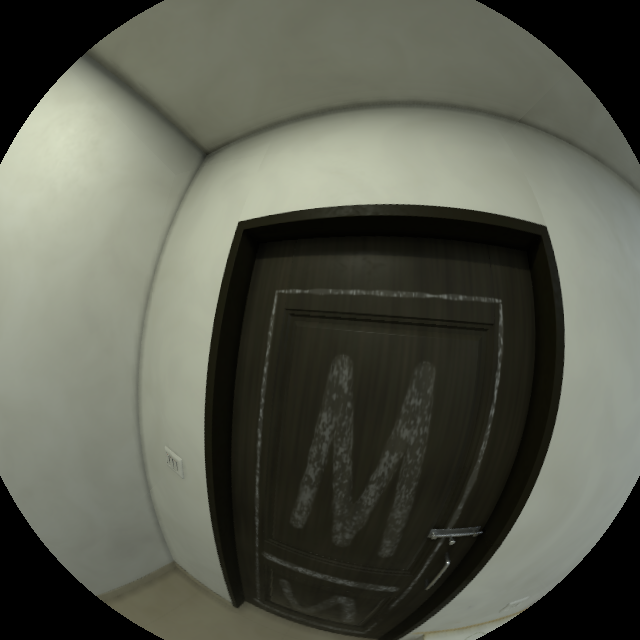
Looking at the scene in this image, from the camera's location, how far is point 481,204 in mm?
370

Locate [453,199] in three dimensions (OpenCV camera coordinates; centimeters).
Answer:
(32.8, -29.6, 39.7)

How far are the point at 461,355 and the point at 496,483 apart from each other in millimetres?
395

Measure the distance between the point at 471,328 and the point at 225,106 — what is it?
1.27 m

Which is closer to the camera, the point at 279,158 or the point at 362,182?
the point at 362,182

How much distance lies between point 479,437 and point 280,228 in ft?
2.53

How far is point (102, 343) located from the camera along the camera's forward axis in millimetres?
528

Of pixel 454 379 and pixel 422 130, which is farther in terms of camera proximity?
pixel 422 130

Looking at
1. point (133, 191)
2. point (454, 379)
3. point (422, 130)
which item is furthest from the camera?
point (133, 191)

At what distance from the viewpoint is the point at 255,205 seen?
59.5cm

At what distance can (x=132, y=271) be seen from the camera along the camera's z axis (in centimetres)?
64.4

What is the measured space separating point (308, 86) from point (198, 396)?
47.17 inches

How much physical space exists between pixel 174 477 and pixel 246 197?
1092 mm

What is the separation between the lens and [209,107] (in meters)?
0.54

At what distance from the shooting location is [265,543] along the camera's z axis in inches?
18.44

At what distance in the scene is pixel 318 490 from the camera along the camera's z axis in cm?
46.6

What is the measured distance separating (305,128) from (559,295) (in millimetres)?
1006

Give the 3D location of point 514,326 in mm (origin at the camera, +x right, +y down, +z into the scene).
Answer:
(485, 16, 379)

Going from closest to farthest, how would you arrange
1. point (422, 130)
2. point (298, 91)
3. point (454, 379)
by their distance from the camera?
point (454, 379), point (422, 130), point (298, 91)

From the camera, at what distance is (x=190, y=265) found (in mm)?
654

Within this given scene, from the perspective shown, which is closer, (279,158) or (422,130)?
(422,130)

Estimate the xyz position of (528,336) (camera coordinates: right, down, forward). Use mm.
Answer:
(529, 42, 359)

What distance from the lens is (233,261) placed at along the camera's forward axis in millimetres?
573
